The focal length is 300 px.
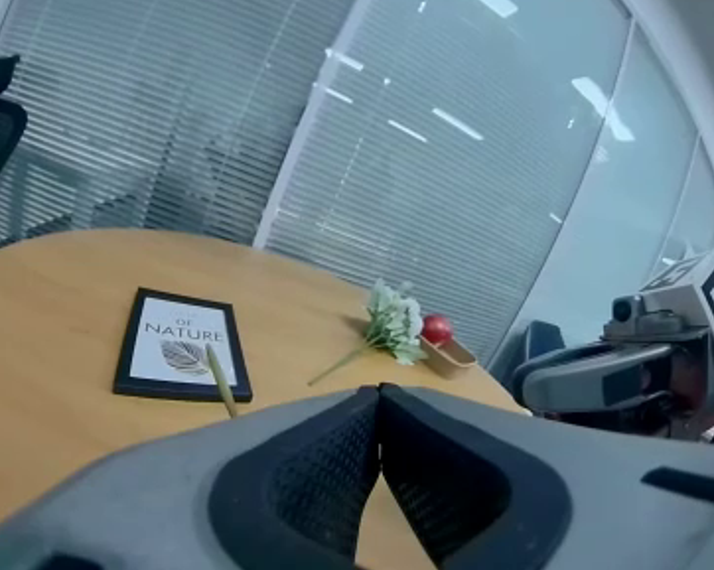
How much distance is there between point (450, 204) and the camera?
92.4 centimetres

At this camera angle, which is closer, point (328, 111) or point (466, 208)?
point (328, 111)

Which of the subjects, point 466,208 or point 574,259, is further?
point 574,259

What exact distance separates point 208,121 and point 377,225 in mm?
582

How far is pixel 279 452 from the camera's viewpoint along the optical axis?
0.237ft

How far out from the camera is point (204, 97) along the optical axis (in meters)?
0.660

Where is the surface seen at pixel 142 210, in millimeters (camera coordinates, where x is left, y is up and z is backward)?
(630, 202, -750)

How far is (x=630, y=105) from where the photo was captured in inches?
35.86

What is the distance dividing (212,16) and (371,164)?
0.626m

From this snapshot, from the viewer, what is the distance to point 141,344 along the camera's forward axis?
32.4 centimetres

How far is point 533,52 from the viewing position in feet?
2.476

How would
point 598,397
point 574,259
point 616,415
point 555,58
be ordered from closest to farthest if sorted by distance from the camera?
point 598,397, point 616,415, point 555,58, point 574,259

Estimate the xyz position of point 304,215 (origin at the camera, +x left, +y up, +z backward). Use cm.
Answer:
(15.4, 19.9, -84.4)

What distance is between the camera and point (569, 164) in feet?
3.146

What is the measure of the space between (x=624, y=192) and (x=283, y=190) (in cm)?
152.6

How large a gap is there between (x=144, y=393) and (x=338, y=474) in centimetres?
29.2

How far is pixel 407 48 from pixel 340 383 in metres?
0.889

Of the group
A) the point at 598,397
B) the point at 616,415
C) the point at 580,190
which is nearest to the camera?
the point at 598,397

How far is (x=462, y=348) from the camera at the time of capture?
663mm

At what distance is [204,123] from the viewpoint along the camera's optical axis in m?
0.690

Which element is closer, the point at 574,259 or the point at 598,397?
the point at 598,397

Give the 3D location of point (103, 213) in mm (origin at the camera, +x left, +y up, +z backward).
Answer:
(762, 187, -724)

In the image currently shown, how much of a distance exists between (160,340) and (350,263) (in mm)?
644
